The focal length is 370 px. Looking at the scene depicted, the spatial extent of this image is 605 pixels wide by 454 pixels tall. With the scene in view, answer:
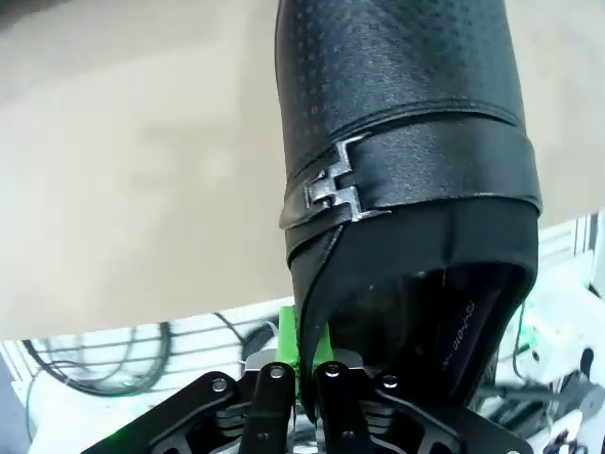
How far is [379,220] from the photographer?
9.1 centimetres

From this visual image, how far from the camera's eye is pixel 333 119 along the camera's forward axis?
9.8cm

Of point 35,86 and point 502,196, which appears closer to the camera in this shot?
point 502,196

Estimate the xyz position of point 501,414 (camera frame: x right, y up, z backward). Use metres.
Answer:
(0.412, -0.380, -0.611)

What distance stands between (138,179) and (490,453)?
11.38 inches

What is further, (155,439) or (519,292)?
(519,292)

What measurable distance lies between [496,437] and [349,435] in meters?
0.039

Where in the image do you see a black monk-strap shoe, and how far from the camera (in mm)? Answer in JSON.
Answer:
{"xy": [405, 133], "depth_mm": 89}

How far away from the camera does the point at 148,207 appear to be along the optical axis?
0.284m

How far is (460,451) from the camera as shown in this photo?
2.92 inches

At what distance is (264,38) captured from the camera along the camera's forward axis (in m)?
0.266

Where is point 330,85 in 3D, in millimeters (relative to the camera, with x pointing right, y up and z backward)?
(8, 40, -99)

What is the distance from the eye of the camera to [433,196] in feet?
0.281

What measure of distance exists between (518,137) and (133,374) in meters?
0.534

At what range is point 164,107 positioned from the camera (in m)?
0.267

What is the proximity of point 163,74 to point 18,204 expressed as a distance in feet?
0.569

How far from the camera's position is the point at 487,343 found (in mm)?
115
